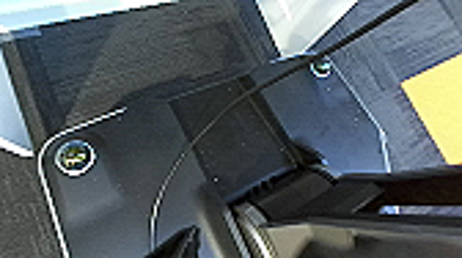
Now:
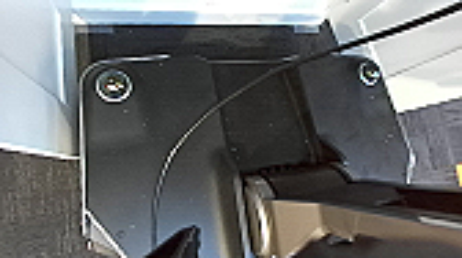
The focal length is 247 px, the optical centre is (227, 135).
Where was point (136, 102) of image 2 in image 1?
[103, 166]
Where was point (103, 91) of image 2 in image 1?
[65, 167]
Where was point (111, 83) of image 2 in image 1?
[72, 157]
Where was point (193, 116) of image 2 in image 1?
[169, 160]
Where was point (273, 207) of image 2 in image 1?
[269, 234]
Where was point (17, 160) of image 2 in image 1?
out of view
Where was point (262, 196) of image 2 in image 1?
[255, 224]
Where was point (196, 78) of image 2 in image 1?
[158, 122]
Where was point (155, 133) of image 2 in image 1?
[132, 191]
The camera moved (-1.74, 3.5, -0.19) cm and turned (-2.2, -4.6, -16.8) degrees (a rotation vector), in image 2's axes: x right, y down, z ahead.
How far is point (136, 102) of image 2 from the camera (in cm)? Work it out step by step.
Same point in image 1: (103, 166)
Lens distortion: small
With the camera's turn undone = (103, 166) rotated by (2.2, 4.6, 16.8) degrees = (125, 123)
Parallax in y = 123 − 102 = 21 px
Pixels from centre = 123 − 135 = -12 px
Depth = (focal length × move down − pixels from centre × move ahead) ÷ parallax = (247 × 3.5 − (-12) × (-0.19)) ÷ 21 = (864.5 − 2.28) ÷ 21 = 862.22 ÷ 21 = 41.1 cm
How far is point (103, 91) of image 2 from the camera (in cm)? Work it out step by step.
Same point in image 1: (65, 167)
Lens distortion: small
With the camera's turn undone = (65, 167) rotated by (2.2, 4.6, 16.8) degrees = (91, 113)
Parallax in y = 113 − 91 = 22 px
Pixels from centre = 113 − 135 = -22 px
Depth = (focal length × move down − pixels from centre × move ahead) ÷ parallax = (247 × 3.5 − (-22) × (-0.19)) ÷ 22 = (864.5 − 4.18) ÷ 22 = 860.32 ÷ 22 = 39.1 cm
